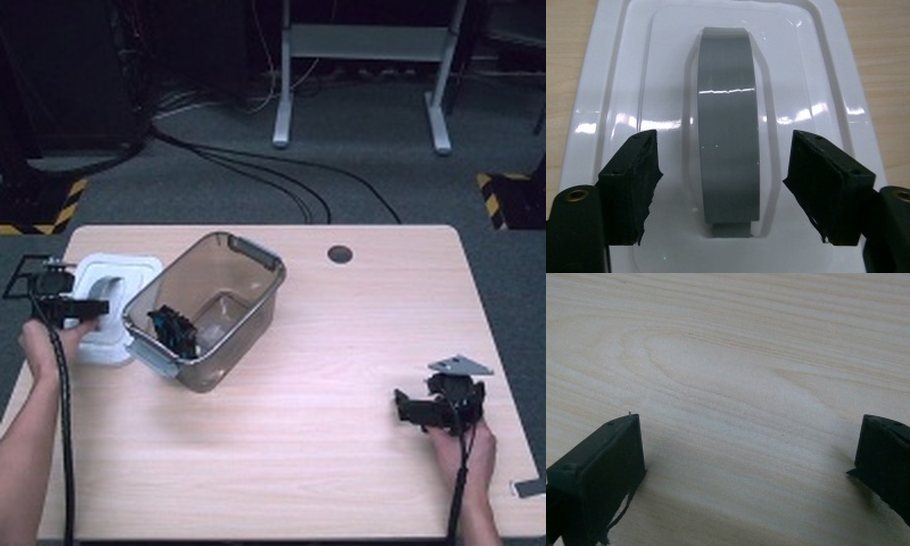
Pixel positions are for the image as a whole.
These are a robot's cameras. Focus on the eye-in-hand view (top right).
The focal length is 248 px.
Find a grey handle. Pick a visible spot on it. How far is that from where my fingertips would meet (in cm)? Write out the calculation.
Where the fingertips would meet: pixel (724, 152), depth ≈ 11.4 cm
Grey handle: pixel (727, 124), depth ≈ 10.1 cm
Forward = object depth - fingertip depth = 10.1 - 11.4 = -1.3 cm
Right of the fingertips ≈ 0.0 cm
Down from the fingertips ≈ -1.2 cm
Distance = √(forward² + right² + down²) = √((-1.3)² + 0.0² + (-1.2)²) = 1.8 cm
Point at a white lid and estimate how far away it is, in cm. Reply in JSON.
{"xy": [604, 85], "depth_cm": 14.3}
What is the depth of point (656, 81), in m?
0.15
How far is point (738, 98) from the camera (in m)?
0.10
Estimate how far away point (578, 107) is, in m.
0.14
